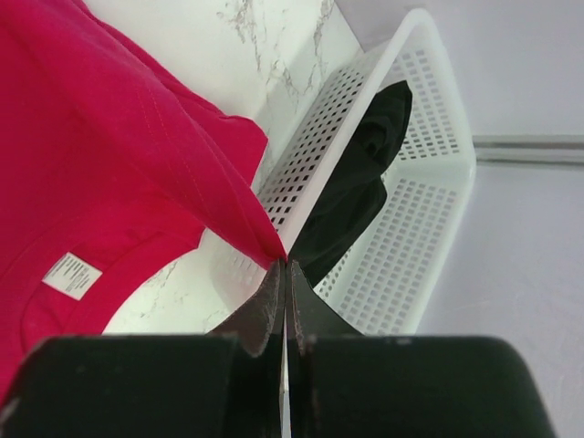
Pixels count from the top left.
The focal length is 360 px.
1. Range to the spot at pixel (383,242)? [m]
0.484
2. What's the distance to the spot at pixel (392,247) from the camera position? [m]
0.477
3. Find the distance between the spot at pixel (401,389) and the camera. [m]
0.031
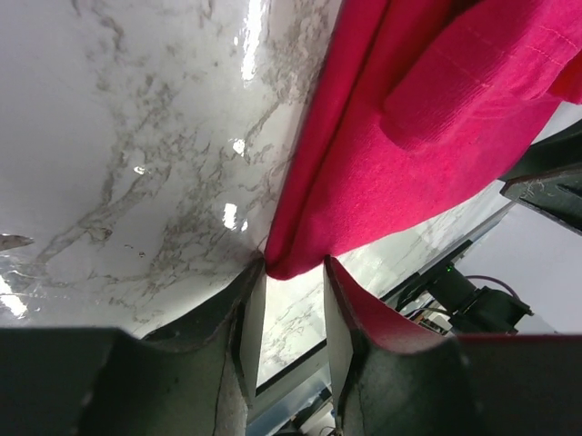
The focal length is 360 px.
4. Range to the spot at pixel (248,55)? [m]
0.075
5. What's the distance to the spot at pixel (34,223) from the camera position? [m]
0.071
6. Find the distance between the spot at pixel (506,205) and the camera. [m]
0.686
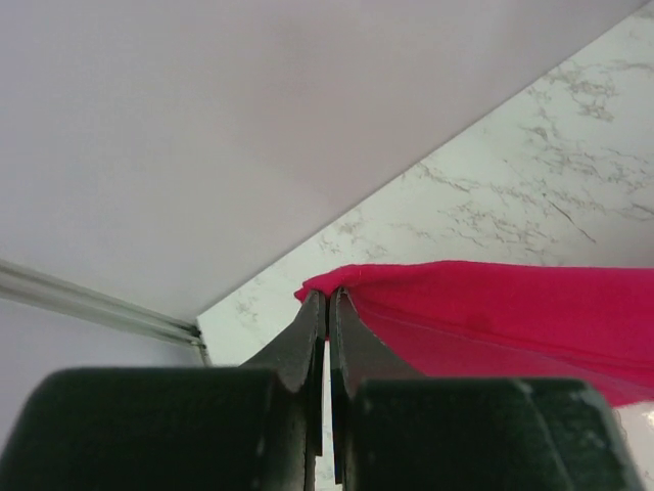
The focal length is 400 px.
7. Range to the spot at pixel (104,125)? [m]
0.395
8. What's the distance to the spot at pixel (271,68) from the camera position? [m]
0.432
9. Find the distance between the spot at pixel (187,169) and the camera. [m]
0.482
